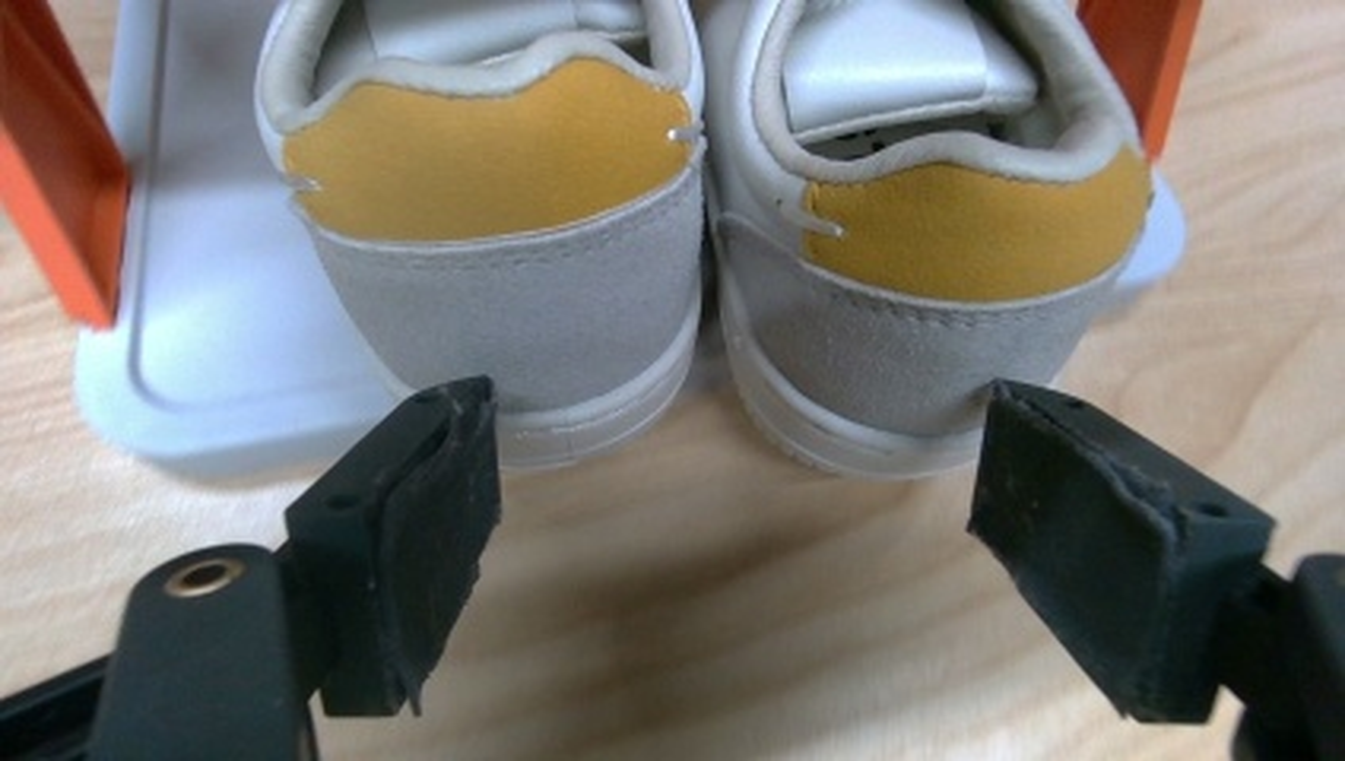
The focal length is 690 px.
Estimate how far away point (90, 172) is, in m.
0.14
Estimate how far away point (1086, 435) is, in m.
0.08
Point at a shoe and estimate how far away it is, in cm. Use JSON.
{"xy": [483, 137], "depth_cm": 6.7}
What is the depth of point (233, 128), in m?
0.16
